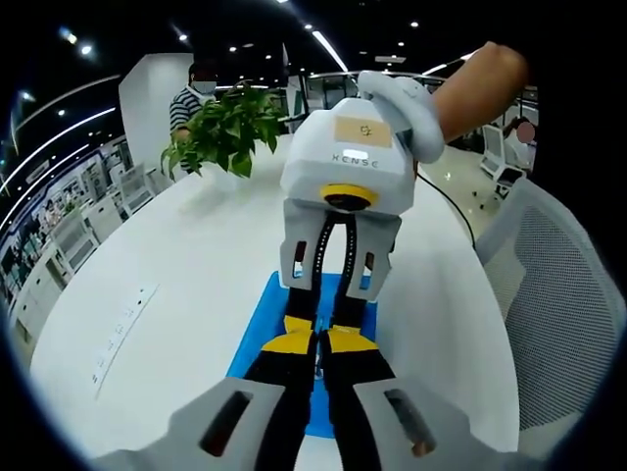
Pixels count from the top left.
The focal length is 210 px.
Which is further off, point (326, 103) or point (226, 399)? Point (326, 103)
Is point (197, 178) more than 1.9 metres from where the picture was taken? Write 1 for yes and 0 for no. 0
Now find how far point (226, 399) is from point (197, 178). 1.085 metres
Report the depth value at point (200, 392). 0.160 metres
Say whether point (327, 146) is located less than 0.03 metres from the camera that shot this. Write 1 for yes and 0 for no. 0
Is it point (360, 257) or point (166, 271) that's farther from the camera? Point (166, 271)
If I drew a straight line from point (166, 271) to point (326, 103), how long would it be? 6.233 metres
